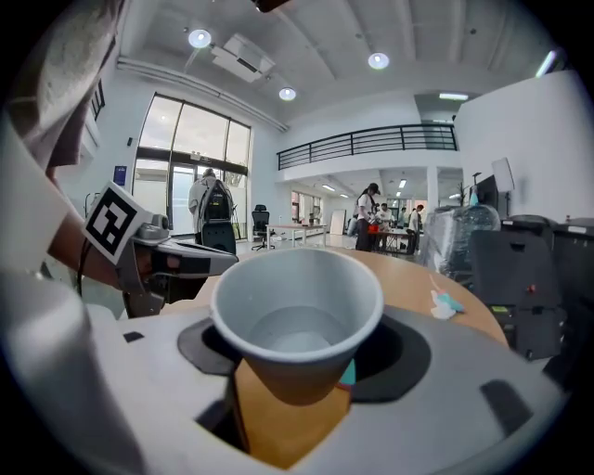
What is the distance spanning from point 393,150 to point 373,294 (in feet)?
13.880

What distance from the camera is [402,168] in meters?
2.913

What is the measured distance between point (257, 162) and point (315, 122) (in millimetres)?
2420

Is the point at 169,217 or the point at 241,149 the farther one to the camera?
the point at 241,149

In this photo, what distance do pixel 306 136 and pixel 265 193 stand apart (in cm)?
248.1

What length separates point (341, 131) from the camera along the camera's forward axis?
359.7cm

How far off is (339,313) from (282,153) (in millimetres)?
5862

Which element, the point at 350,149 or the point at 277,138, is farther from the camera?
the point at 277,138

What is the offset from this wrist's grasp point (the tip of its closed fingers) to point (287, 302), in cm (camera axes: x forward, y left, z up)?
(0.5, 0.3, -0.8)

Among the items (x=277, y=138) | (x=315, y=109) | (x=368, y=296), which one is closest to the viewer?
(x=368, y=296)

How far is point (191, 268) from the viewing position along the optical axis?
0.123m

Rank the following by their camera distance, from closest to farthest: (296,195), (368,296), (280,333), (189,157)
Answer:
(368,296) < (280,333) < (189,157) < (296,195)

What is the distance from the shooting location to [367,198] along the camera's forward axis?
7.530 feet

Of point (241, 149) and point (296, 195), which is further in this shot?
point (296, 195)

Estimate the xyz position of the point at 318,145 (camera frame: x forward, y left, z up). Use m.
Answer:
(4.108, -0.647, 2.824)

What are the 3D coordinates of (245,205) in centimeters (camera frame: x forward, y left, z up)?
(459.7, 184.0, 90.7)

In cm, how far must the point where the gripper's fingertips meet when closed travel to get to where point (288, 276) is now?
1.7

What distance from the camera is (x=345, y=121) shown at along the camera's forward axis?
3461 mm

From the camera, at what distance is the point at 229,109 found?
3.362 meters

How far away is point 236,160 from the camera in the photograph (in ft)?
13.382

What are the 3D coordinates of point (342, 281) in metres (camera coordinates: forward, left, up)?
(0.100, -0.033, -0.038)

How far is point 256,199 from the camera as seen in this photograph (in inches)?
181.15

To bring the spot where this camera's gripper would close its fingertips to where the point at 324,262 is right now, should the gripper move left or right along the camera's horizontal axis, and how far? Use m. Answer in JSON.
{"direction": "right", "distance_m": 0.027}

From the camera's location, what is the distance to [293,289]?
0.110m

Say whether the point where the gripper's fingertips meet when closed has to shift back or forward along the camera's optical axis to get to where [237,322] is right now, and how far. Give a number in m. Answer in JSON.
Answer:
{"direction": "back", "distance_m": 0.022}

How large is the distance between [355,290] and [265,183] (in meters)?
5.198

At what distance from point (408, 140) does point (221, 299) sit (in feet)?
14.636
